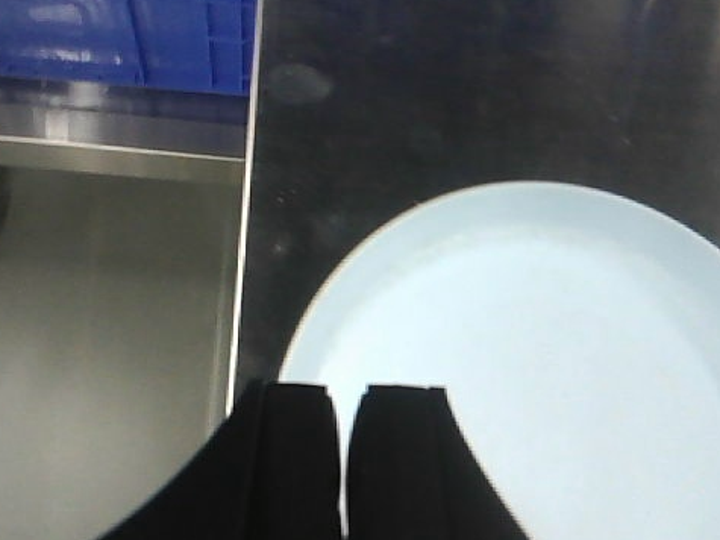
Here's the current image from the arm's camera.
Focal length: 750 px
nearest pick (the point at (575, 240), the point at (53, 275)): point at (575, 240)
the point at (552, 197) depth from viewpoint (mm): 263
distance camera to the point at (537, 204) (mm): 264
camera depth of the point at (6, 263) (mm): 1086
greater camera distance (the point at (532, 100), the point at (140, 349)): point at (140, 349)
